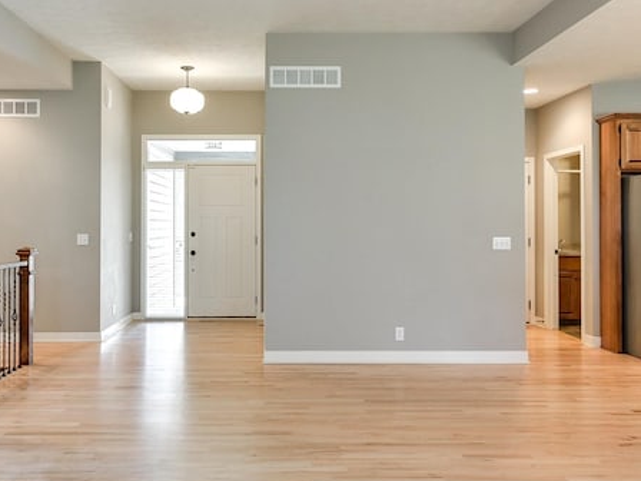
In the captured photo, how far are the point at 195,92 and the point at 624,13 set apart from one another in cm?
408

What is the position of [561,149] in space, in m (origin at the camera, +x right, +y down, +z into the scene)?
(2.81, -1.06, 7.30)

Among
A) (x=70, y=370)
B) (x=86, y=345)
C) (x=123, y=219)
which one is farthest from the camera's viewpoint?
(x=123, y=219)

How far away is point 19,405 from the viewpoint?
411 cm

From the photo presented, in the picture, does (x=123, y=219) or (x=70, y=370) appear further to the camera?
(x=123, y=219)

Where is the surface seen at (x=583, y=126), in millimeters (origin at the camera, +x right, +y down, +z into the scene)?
(2847, -1238, 6792)

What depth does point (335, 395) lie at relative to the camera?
14.7 feet

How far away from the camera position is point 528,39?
534 centimetres

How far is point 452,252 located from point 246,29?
9.03ft

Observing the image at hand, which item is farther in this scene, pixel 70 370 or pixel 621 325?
pixel 621 325

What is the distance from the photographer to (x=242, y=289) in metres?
8.23

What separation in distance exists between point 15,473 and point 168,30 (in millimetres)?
3915

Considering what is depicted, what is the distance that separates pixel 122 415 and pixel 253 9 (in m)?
3.27

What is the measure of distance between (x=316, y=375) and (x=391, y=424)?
1.36m

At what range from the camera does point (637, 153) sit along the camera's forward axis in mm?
6351

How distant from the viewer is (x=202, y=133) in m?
8.08

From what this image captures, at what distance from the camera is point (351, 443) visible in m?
3.48

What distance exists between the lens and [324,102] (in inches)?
220

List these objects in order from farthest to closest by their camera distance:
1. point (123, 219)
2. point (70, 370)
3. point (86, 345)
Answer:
point (123, 219) > point (86, 345) > point (70, 370)

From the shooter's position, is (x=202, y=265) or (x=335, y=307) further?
(x=202, y=265)

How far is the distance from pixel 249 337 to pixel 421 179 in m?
2.70

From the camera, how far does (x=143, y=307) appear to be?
8118 millimetres

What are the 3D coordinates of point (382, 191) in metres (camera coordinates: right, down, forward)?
(0.57, -0.45, 5.66)
